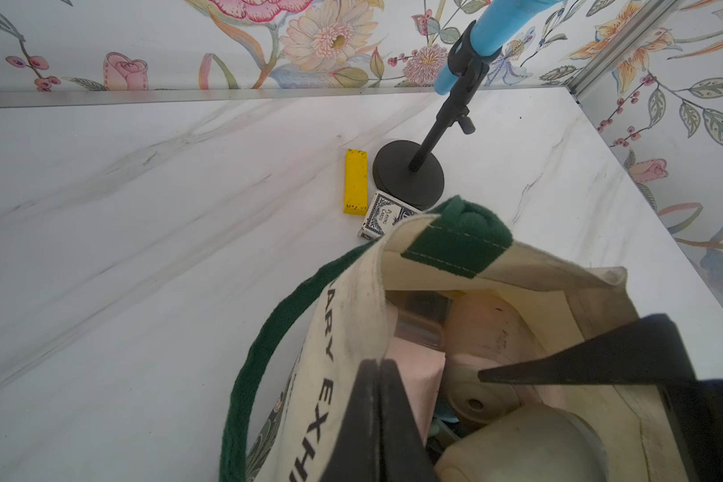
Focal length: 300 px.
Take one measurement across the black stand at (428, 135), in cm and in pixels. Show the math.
Physical size ≈ 18.9 cm
Endpoints: (397, 198), (473, 49)
Size in the image = sqrt((473 - 397)^2 + (198 - 49)^2) = 167 px
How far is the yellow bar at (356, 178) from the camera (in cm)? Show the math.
Physical size ≈ 9.1 cm
Endpoints: (355, 214), (357, 150)
Size in the image = sqrt((357 - 355)^2 + (214 - 150)^2) = 64 px
Distance from the camera = focal length * physical size / size in the image = 300 * 9.1 / 64 = 42.7 cm
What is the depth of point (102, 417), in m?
0.245
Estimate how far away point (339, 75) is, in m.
0.493
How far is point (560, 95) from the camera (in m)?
0.688
